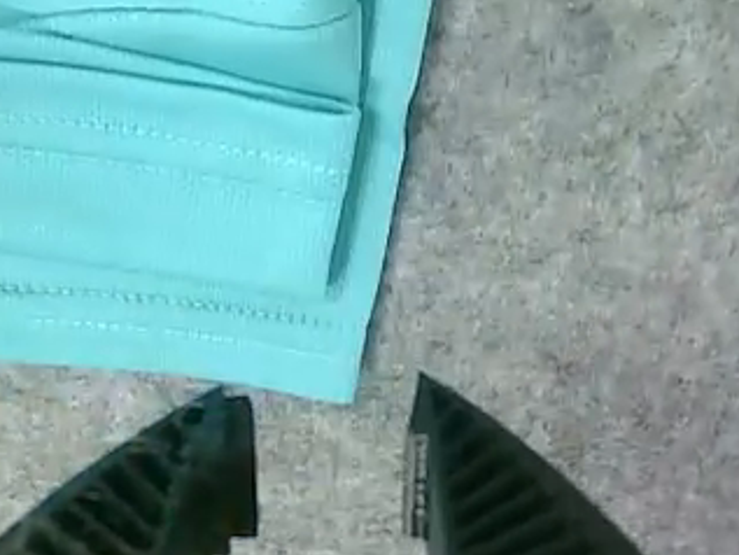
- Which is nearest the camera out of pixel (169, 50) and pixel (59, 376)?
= pixel (169, 50)
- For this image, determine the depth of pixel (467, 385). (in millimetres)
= 218
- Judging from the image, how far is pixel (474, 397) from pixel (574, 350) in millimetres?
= 23
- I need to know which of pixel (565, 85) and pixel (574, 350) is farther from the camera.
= pixel (574, 350)
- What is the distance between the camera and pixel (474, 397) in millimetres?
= 219
